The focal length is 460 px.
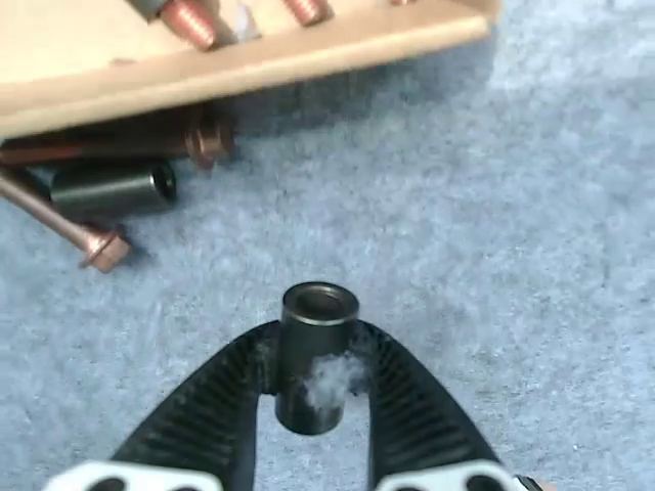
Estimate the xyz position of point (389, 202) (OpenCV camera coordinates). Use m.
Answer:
(0.018, -0.016, 0.169)

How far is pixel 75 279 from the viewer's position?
0.599ft

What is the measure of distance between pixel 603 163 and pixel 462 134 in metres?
0.053

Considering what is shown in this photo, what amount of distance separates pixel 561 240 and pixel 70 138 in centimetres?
17.8

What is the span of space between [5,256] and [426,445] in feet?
0.568

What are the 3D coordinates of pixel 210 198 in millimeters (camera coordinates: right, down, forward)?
(-47, -17, 167)

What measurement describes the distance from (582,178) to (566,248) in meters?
0.030

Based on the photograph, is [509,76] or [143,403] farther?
[143,403]

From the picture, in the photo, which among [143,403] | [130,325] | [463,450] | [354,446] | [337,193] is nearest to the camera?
[463,450]

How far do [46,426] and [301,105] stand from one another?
0.658 ft

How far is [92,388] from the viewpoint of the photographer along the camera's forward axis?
0.214m

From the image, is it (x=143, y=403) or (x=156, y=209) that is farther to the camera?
(x=143, y=403)

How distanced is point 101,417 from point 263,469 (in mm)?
86

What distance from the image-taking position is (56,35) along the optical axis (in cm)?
13.4

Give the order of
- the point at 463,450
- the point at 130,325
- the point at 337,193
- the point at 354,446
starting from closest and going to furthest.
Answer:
the point at 463,450 < the point at 337,193 < the point at 130,325 < the point at 354,446

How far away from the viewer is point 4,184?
0.151 metres

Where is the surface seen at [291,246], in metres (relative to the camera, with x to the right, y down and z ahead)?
(-0.019, 0.000, 0.178)

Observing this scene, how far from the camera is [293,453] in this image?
0.244m

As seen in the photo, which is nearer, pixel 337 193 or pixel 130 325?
pixel 337 193

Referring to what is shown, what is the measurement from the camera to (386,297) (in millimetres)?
192

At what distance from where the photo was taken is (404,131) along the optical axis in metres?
0.156

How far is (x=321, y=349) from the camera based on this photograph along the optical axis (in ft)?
0.346

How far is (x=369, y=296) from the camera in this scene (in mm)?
192
